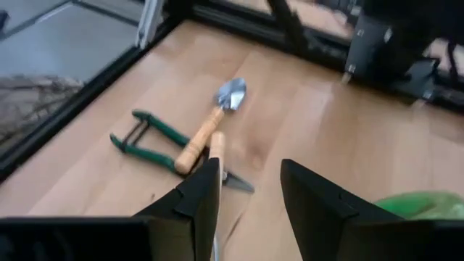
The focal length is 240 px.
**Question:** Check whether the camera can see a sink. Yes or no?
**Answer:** No.

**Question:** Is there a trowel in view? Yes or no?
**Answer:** Yes.

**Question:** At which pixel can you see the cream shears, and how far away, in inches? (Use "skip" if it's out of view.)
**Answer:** skip

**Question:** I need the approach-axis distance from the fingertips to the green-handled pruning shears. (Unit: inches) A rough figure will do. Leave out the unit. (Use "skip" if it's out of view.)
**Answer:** 6

